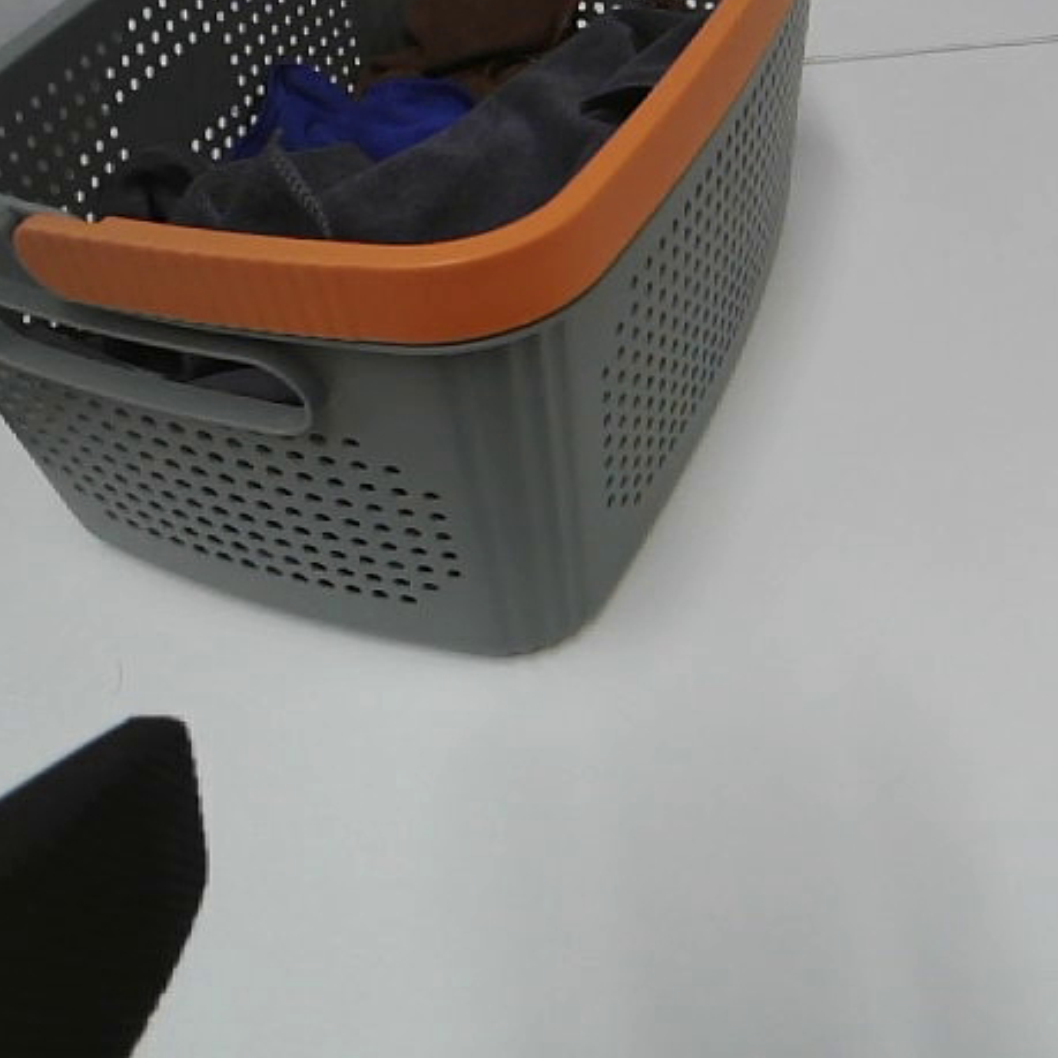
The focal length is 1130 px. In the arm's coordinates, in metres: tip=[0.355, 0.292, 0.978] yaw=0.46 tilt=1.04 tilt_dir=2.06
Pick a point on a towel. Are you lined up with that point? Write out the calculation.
Towel: at (457, 162)
Going straight down, the gripper lands: below the picture
Error right in the picture ≈ -0.089 m
Error up in the picture ≈ 0.379 m
Picture right, in the arm's axes = (cos(yaw), sin(yaw)) = (cos(0.46), sin(0.46)) = (0.896, 0.444)
Picture up, in the arm's axes = (-sin(yaw), cos(yaw)) = (-0.444, 0.896)
Move = error right × picture right + error up × picture up = -0.089 × (0.896, 0.444) + 0.379 × (-0.444, 0.896) = (-0.248, 0.300) m
Goal = tip + move = (0.355, 0.292) + (-0.248, 0.300) = (0.107, 0.592) m
Distance to move = √((-0.248)² + 0.300²) = 0.389 m
Lined up (within 0.02 m)? 0.389 ≥ 0.02, so no
